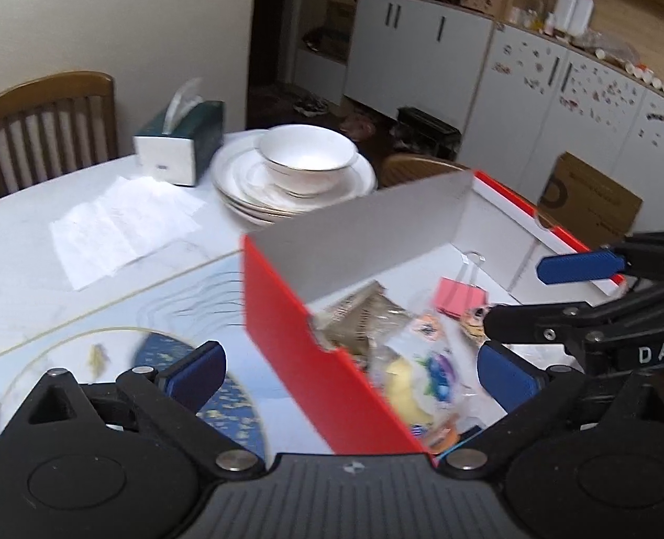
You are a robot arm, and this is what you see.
(1) Depth to the spot at 606,237, please. In centimeters, please. Number only.
Solution: 142.5
(2) Where along the depth axis is the spot at 593,237, counting from the camera? In centimeters, please. Number only.
Solution: 147.2
(3) What's the depth of the spot at 179,102 in this frame? In centimeters, please. Number only.
Solution: 47.1
